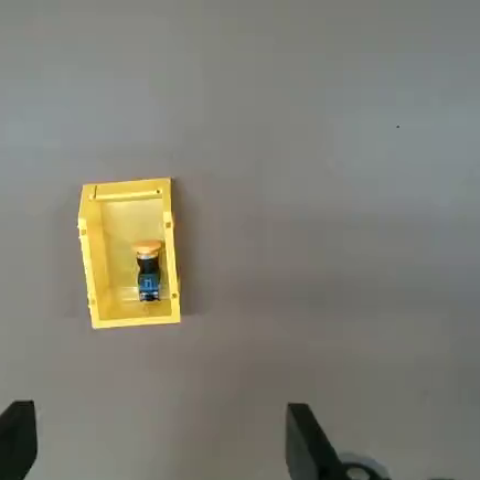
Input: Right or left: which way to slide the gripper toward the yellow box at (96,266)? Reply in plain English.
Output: To line up with the yellow box at (96,266), the gripper must shift left.
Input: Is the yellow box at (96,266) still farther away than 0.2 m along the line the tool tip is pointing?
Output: yep
